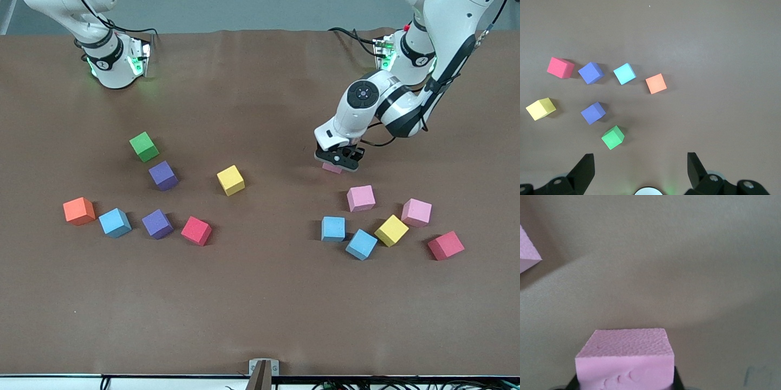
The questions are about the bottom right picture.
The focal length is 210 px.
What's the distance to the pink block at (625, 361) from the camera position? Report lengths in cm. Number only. 11.7
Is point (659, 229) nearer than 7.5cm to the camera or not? No
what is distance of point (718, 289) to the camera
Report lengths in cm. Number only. 17.6
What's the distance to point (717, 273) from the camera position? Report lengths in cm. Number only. 17.4
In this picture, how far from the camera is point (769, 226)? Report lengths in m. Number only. 0.172
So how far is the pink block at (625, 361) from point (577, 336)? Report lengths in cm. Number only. 7.6
